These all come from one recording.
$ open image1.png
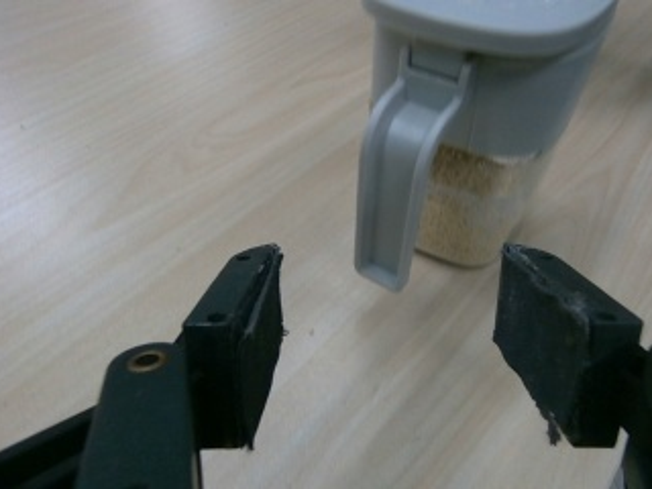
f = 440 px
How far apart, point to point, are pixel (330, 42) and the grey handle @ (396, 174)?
Approx. 9.9 inches
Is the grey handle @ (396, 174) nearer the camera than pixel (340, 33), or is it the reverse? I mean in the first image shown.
The grey handle @ (396, 174)
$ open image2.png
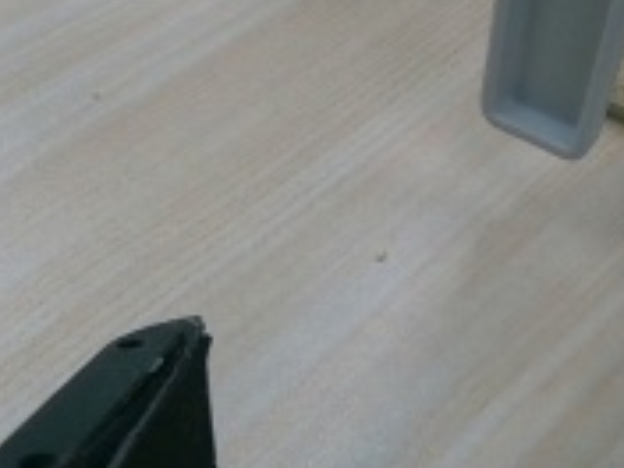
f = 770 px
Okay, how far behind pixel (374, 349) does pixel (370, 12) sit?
Approx. 2.5 inches
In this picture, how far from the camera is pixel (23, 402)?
Approx. 5.6 inches
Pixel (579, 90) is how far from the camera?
Approx. 5.0 inches
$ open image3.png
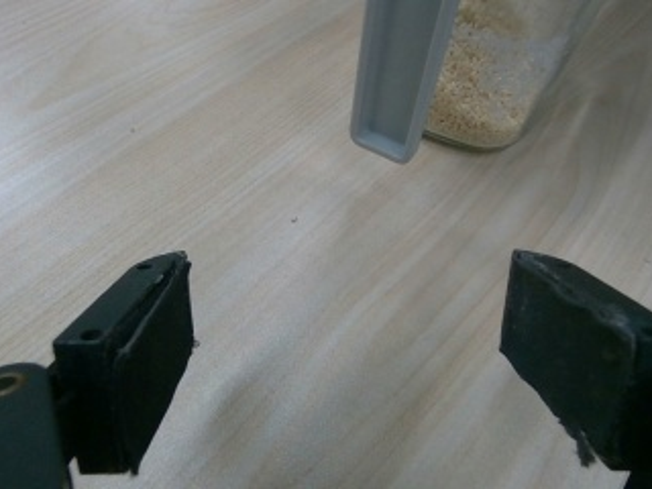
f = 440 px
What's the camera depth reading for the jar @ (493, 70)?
Approx. 5.7 inches
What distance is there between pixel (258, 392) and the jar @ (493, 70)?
Approx. 4.9 inches
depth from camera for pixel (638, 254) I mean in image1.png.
Approx. 8.0 inches
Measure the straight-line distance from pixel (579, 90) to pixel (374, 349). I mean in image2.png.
Approx. 2.3 inches
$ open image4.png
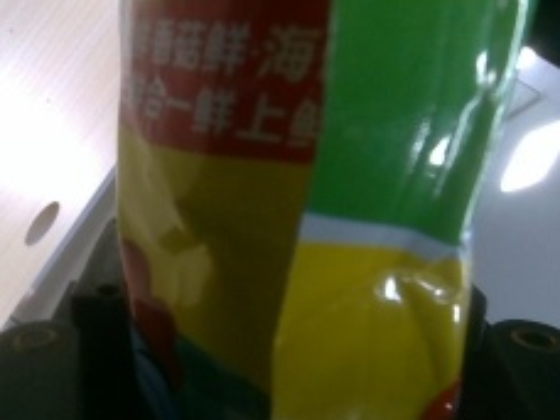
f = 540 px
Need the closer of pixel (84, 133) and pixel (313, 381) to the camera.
Pixel (313, 381)
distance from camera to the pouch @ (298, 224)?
Approx. 2.3 inches
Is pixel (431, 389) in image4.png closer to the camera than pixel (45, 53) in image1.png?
Yes
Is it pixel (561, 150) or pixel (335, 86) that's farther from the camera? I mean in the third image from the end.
Pixel (335, 86)
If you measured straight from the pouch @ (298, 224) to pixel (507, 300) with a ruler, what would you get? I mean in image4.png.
Approx. 89.8 inches
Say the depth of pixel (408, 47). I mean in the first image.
Approx. 5.1 inches
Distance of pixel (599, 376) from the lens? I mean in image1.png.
Approx. 2.7 inches
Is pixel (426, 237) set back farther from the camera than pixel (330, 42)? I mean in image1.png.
No
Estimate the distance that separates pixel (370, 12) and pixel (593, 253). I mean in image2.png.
Approx. 3.6 inches
